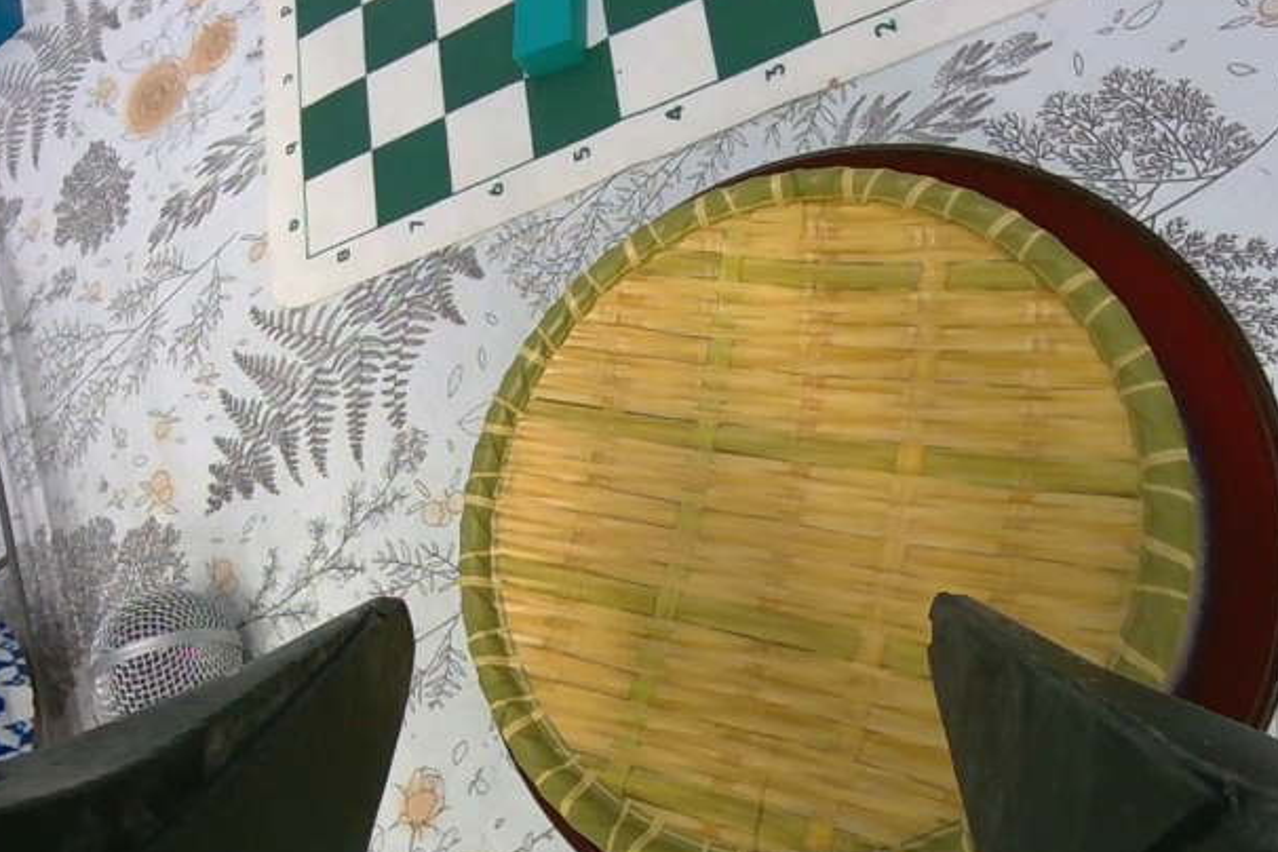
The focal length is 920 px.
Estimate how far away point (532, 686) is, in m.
0.241
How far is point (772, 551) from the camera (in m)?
0.231
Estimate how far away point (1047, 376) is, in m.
0.201
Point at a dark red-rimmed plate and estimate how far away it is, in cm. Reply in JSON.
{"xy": [1247, 519], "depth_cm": 18.8}
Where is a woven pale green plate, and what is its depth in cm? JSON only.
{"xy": [827, 519], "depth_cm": 22.6}
